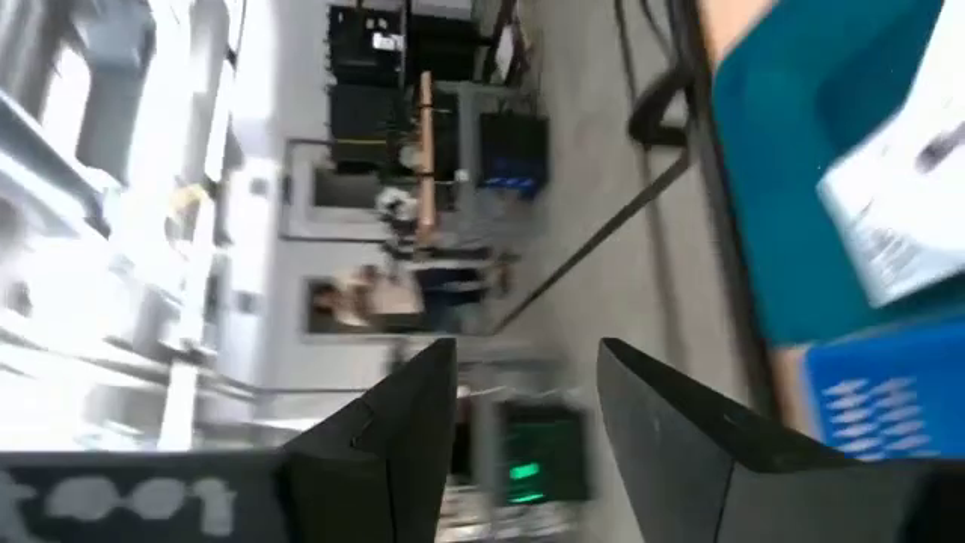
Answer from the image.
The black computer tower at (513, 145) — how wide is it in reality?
I'd say 45.9 centimetres.
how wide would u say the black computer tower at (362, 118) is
Somewhere near 53.4 centimetres.
